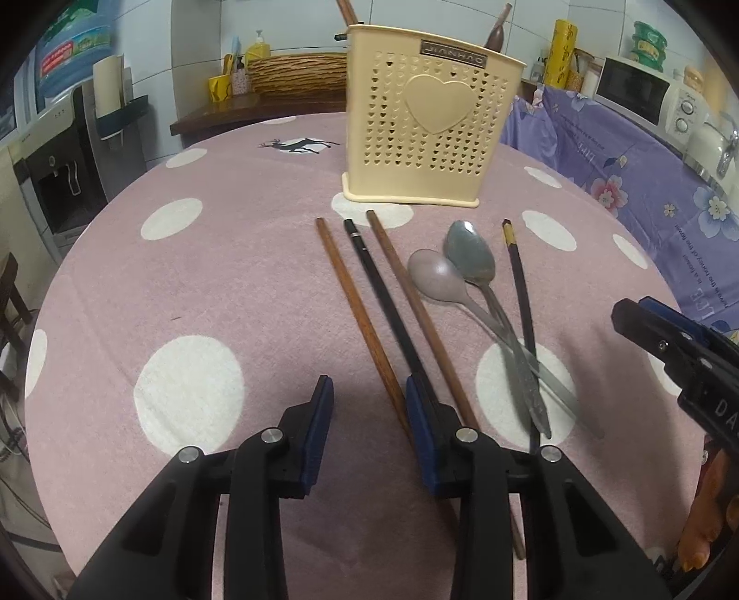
3D distance between the spot at (261, 201) and the spot at (251, 249):
7.2 cm.
the spot at (584, 366) camera depth:
14.8 cm.
the spot at (467, 145) depth value:
20.9 cm.
direct distance the spot at (261, 196)–the spot at (467, 145):
19.2 cm.
the spot at (261, 196) z-depth:
24.2 cm.
estimated depth of the spot at (251, 249):
19.1 cm.
farther of the spot at (386, 444) and the spot at (261, 201):
The spot at (261, 201).
